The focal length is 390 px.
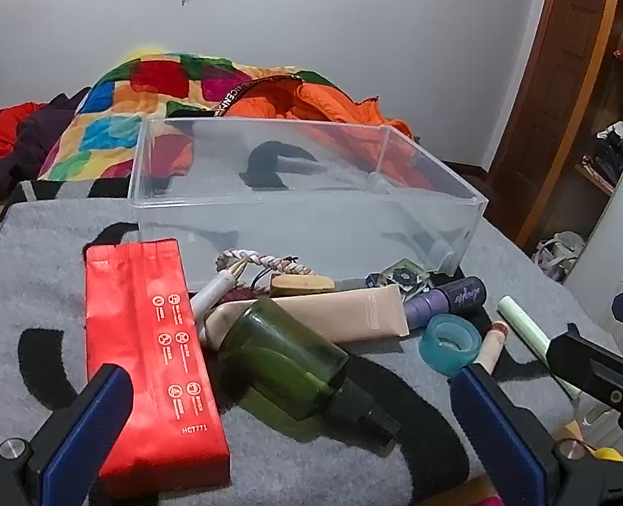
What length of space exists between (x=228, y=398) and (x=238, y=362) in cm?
2.6

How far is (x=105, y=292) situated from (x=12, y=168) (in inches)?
32.26

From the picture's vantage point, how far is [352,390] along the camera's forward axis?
0.172 meters

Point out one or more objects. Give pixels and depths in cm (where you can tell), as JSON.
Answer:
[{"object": "dark green bottle", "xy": [293, 361], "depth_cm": 16.7}, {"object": "red pouch", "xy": [152, 348], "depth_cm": 15.9}, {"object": "teal tape roll", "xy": [449, 345], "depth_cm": 24.0}, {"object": "colourful quilt", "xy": [180, 86], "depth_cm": 84.3}, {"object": "beige tube", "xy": [343, 314], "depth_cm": 22.2}, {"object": "clear plastic box", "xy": [305, 205]}]

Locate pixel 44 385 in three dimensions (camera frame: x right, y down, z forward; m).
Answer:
(-0.142, 0.071, 0.160)

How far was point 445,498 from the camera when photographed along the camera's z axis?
0.675ft

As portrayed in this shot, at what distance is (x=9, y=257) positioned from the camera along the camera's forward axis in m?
0.234

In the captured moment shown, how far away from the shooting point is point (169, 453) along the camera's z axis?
12.6 cm

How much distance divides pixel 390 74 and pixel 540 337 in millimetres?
2000

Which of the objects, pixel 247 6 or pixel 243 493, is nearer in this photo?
pixel 243 493

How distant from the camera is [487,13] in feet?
5.885

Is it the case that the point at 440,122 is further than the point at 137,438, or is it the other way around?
the point at 440,122

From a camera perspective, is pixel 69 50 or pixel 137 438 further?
pixel 69 50

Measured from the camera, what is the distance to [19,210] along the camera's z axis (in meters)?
0.273

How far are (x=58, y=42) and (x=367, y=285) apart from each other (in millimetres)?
1854

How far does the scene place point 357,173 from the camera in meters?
0.417

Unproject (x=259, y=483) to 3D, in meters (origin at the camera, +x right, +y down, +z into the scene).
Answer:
(-0.022, 0.102, 0.148)

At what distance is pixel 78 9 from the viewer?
1229mm
